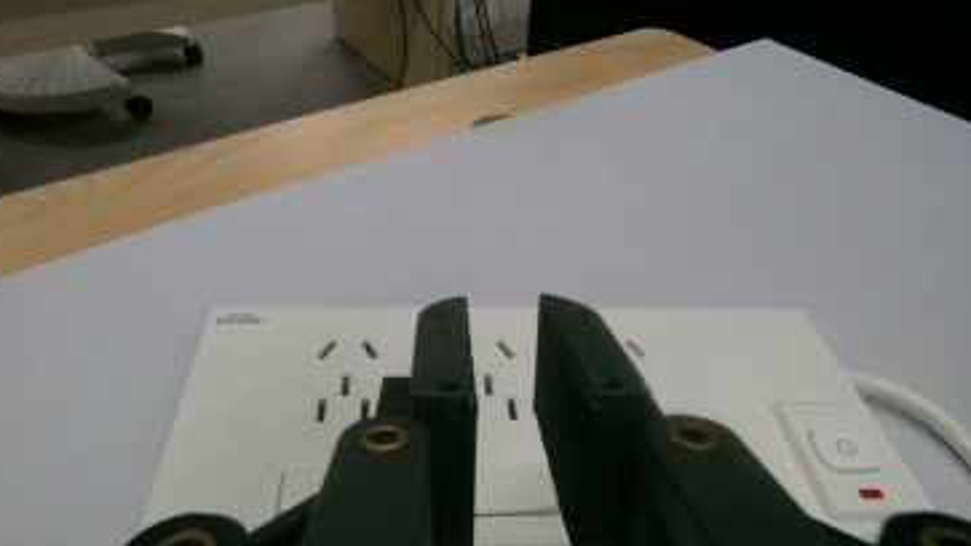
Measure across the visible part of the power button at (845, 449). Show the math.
True size ≈ 1.8 cm
Edges: (814, 449), (873, 449)
Size in the image = 873 - 814 = 59 px
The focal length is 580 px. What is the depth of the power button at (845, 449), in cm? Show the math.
Distance from the camera = focal length * true size / size in the image = 580 * 1.8 / 59 = 17.7 cm
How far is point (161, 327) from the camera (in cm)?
22.1
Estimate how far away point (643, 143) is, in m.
0.332
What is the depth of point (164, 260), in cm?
24.6
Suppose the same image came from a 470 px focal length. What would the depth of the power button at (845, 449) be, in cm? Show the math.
Distance from the camera = focal length * true size / size in the image = 470 * 1.8 / 59 = 14.3 cm
